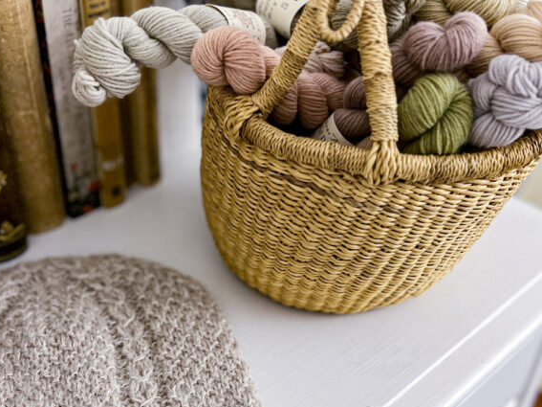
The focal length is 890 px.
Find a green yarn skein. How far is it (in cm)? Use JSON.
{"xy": [435, 116], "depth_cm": 49.2}
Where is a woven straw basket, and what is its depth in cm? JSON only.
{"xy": [344, 188], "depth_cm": 51.0}
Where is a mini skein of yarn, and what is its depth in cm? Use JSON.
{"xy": [137, 49], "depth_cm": 55.4}
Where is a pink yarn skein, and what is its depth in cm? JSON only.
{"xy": [253, 71], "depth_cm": 51.8}
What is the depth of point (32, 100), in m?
0.638
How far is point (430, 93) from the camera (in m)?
0.489
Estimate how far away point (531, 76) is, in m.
0.480
